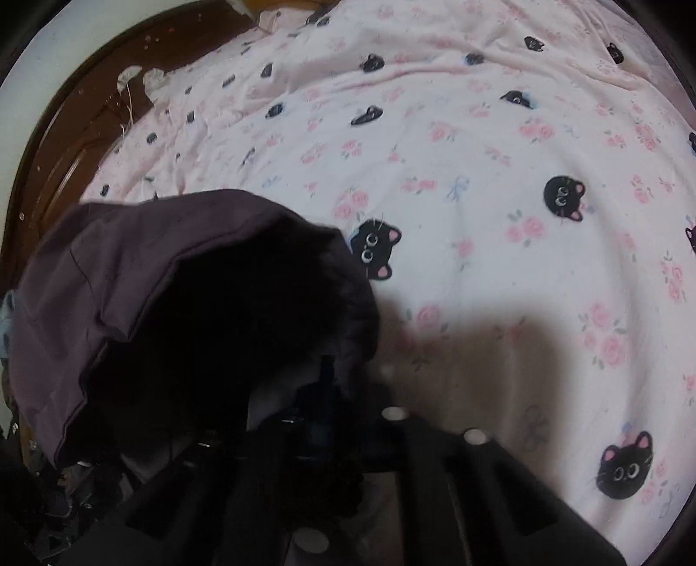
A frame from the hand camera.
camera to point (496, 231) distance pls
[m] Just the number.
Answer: 0.106
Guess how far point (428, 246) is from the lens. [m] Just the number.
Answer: 0.117
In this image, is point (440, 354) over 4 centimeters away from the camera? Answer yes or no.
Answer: yes
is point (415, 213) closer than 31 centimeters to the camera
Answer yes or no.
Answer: yes
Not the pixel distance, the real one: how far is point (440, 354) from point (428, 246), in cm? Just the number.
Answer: 4.9
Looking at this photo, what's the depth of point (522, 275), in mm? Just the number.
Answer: 94
